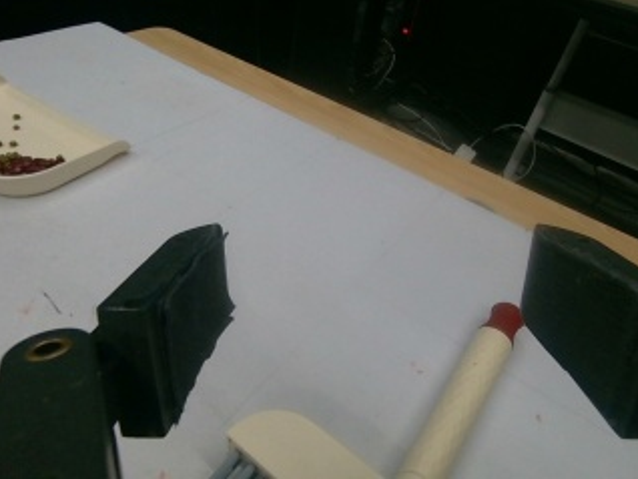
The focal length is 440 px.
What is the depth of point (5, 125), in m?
0.381
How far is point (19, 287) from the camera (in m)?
0.263
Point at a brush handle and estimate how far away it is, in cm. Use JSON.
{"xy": [434, 451], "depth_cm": 21.0}
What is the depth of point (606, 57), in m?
1.346
